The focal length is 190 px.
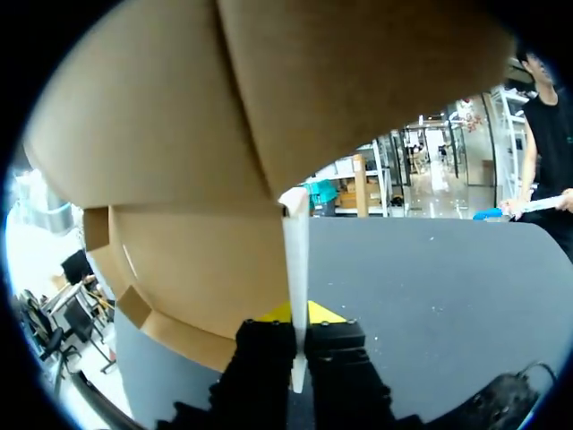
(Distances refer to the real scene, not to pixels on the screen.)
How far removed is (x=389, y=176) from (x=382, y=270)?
2690 millimetres

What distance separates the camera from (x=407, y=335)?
157mm

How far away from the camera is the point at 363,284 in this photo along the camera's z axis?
0.873 ft

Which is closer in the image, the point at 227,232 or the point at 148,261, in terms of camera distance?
the point at 227,232

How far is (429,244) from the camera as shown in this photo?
309mm

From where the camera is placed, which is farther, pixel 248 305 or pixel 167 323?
pixel 167 323

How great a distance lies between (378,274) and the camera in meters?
0.277

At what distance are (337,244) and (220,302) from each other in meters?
0.330

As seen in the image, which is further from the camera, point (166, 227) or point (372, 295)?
point (372, 295)

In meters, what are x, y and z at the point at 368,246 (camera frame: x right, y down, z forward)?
(0.143, 0.035, 0.373)

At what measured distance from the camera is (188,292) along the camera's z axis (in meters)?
0.129

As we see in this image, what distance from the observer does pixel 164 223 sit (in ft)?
0.344

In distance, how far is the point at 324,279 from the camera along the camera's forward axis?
303mm

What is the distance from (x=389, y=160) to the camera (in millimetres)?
2503

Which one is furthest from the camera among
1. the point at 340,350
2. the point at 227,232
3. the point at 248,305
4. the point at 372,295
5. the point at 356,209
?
the point at 356,209

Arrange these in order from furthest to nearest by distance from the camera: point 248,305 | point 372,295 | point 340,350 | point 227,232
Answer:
1. point 372,295
2. point 248,305
3. point 227,232
4. point 340,350

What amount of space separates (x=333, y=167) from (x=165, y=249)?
274.1cm

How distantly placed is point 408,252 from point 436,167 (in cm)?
518.7

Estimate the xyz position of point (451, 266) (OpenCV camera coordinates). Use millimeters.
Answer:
(248, 59, 228)

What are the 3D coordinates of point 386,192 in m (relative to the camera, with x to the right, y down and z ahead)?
(1.220, -0.536, 2.414)

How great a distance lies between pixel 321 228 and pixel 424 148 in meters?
5.332

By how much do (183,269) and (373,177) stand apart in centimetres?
270.7

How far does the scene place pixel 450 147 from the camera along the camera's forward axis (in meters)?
3.250
